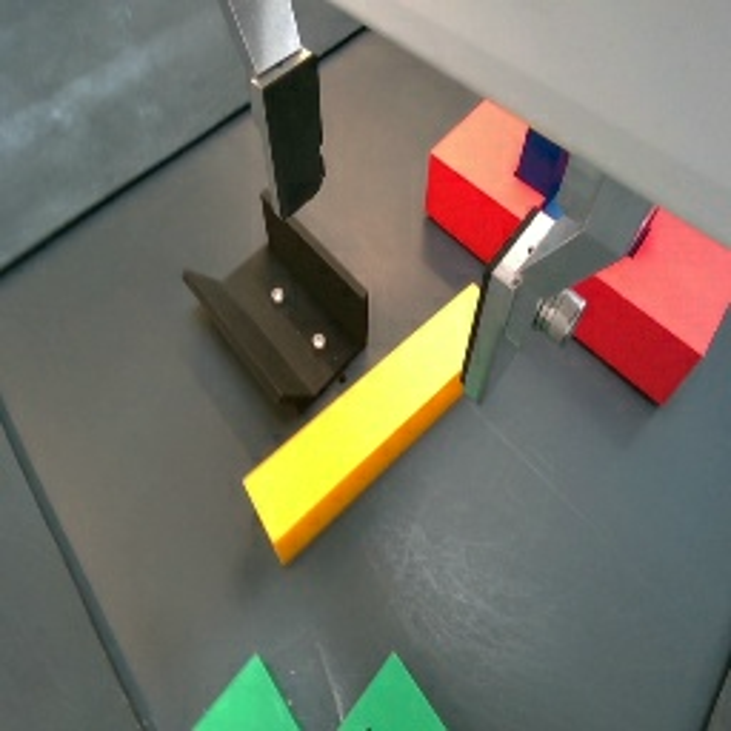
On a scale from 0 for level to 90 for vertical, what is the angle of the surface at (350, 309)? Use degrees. 89 deg
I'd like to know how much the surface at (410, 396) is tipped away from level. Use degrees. 0 deg
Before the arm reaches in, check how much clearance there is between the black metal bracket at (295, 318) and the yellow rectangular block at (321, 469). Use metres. 0.022 m
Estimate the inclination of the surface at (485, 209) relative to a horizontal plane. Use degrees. 90 deg
